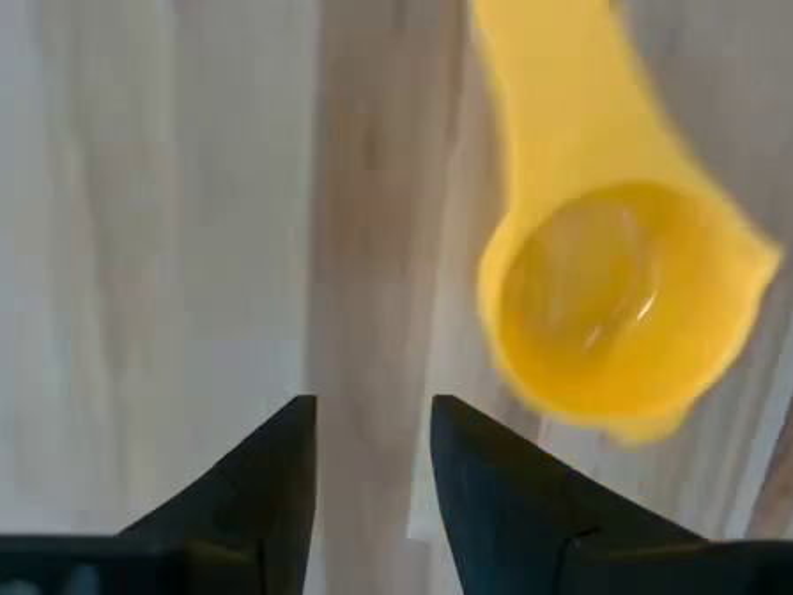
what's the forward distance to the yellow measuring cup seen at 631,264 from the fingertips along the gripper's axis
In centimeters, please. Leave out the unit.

8.4

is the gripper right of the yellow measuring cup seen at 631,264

no

